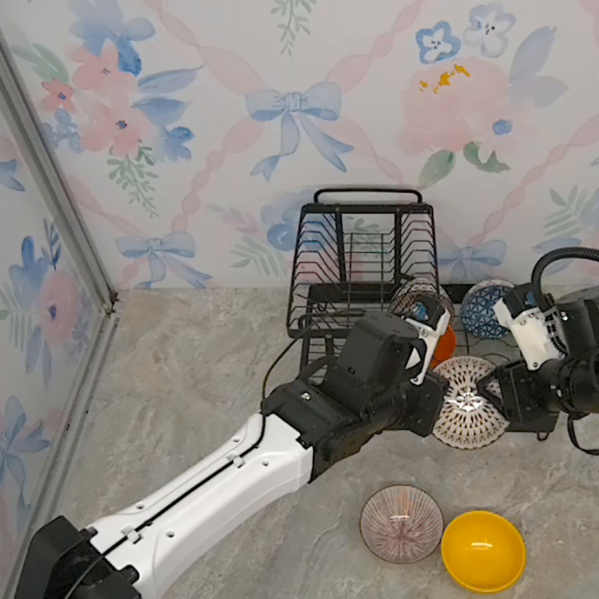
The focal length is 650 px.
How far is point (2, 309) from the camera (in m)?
0.94
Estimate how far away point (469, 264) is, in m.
1.23
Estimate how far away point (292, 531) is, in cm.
93.2
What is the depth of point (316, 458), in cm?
55.9
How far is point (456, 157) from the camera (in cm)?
105.4
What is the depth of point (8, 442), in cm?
94.9
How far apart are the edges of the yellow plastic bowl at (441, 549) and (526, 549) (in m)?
0.11
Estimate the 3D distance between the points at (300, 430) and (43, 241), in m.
0.75
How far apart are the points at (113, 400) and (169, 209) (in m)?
0.34
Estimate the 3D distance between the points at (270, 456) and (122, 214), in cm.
77.0
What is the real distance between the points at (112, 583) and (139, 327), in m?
0.80
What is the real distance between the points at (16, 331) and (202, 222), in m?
0.35
